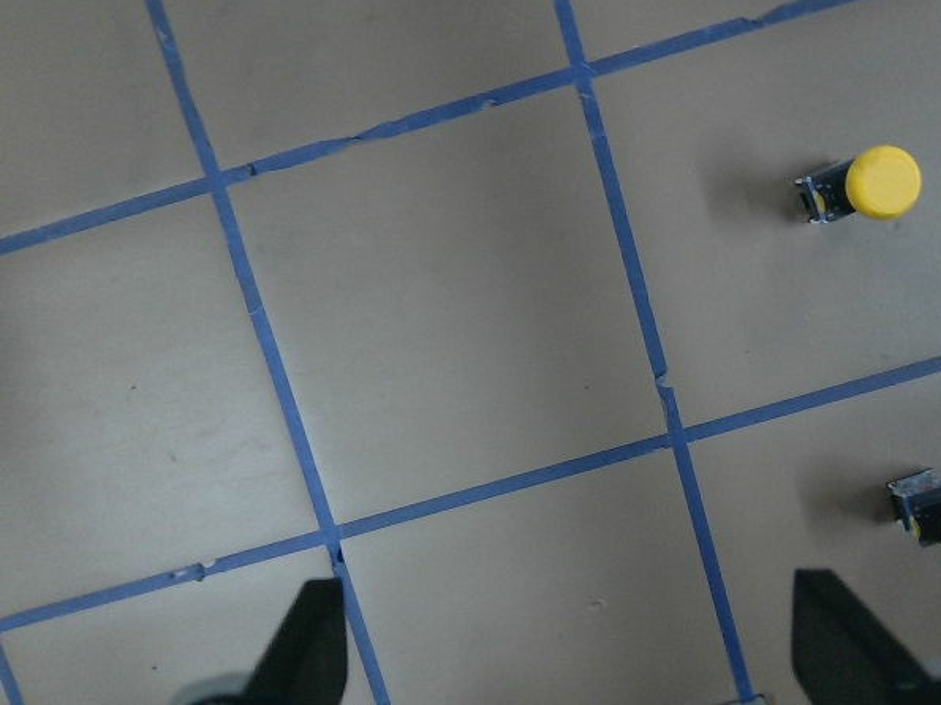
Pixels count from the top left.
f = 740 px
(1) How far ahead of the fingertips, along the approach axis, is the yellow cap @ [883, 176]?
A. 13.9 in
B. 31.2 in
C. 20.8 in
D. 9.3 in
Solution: D
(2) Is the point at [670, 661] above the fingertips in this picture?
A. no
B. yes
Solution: A
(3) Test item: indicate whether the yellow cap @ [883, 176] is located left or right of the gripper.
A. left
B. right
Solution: B
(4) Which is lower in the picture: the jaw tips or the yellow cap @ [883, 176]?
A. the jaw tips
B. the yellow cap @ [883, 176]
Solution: A
